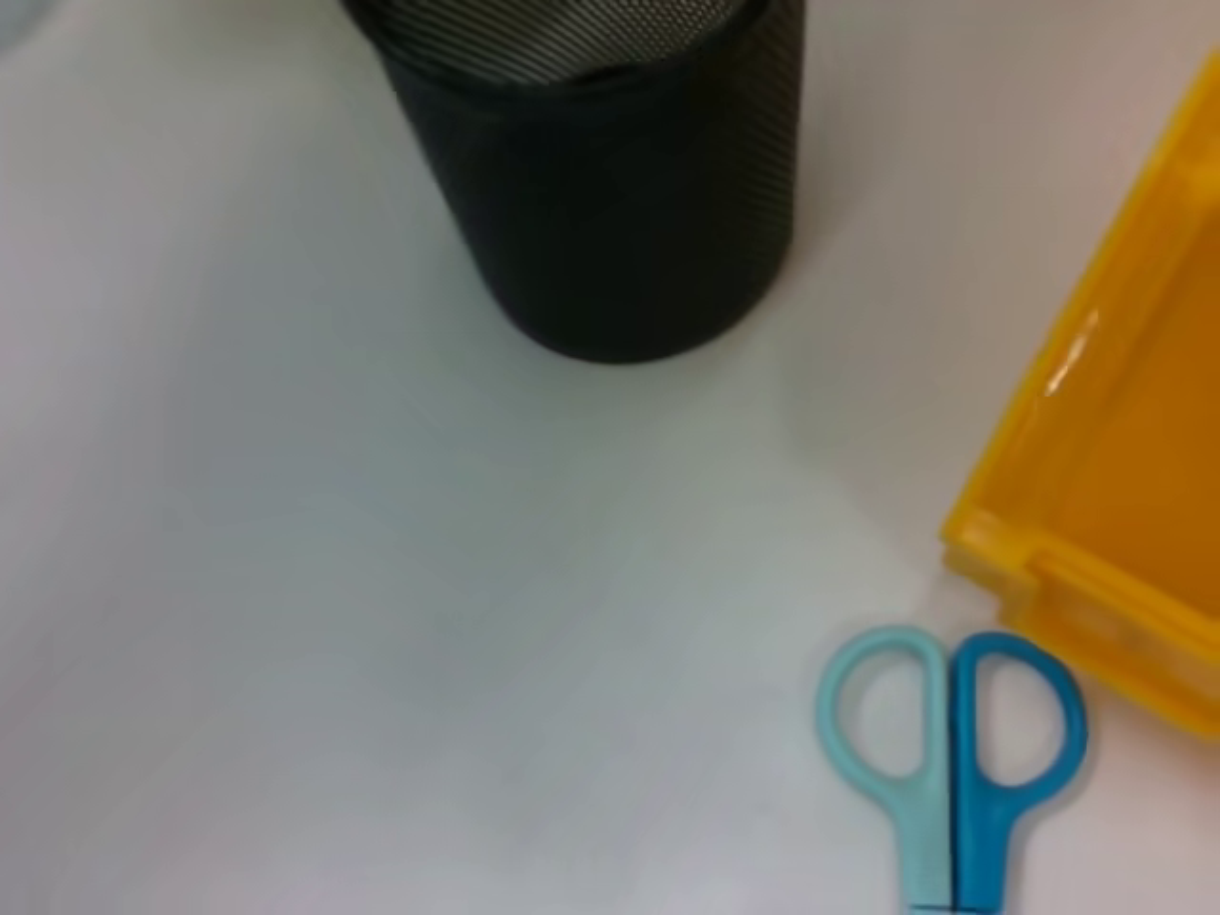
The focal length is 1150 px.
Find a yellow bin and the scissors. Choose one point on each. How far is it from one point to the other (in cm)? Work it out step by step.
Yellow bin: at (1087, 515), depth ≈ 24.1 cm
Scissors: at (955, 818), depth ≈ 22.3 cm
Difference across the image ≈ 6.6 cm
Depth difference = 24.1 − 22.3 = 1.8 cm
Total distance = √(difference across the image² + depth difference²) = √(6.6² + 1.8²) = 6.8 cm
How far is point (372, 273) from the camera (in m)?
0.288
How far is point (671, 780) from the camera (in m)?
0.238
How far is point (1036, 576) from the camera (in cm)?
18.6
